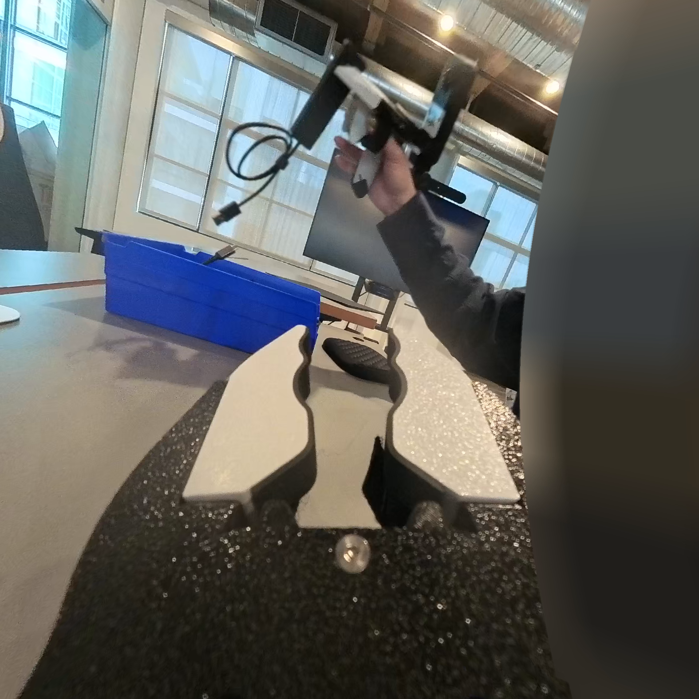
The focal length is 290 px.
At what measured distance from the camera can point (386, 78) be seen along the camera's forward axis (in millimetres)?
3024

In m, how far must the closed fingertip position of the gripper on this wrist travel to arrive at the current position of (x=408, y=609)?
0.112

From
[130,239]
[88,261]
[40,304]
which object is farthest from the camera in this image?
[88,261]

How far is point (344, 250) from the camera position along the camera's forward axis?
284.6 centimetres

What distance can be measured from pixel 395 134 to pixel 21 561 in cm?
49.5

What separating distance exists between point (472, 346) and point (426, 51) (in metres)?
4.017

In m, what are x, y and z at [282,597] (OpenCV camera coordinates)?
(-0.010, 0.038, 0.045)

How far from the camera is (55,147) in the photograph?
10.100ft

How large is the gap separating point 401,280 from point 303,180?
2.142 metres

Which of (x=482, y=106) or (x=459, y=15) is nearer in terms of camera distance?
(x=459, y=15)

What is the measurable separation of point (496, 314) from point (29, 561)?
0.494 metres

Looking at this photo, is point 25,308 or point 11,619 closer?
point 11,619

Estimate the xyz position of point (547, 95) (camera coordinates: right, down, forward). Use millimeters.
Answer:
(1891, -2418, 2797)

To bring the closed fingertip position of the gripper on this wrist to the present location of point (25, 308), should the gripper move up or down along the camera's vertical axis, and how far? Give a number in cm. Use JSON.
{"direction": "up", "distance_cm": 3.6}

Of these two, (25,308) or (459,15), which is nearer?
(25,308)

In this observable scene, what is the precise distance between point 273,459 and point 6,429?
0.214 m

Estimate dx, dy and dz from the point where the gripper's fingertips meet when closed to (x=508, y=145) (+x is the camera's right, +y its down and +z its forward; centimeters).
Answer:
(180.0, -230.2, 317.1)

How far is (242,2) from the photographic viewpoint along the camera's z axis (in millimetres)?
2659

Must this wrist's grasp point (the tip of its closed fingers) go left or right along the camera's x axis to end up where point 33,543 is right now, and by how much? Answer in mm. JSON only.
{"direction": "left", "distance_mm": 136}

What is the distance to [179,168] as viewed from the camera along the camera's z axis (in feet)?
12.001

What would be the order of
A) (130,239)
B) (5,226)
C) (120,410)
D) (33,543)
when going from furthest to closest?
(5,226), (130,239), (120,410), (33,543)

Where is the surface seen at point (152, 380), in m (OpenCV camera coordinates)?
(-0.187, 0.029, 0.278)

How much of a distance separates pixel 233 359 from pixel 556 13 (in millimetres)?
2871

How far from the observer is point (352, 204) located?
8.986 ft

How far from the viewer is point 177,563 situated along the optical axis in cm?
4.9

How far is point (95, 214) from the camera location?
131.88 inches

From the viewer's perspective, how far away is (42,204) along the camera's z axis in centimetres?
306.9
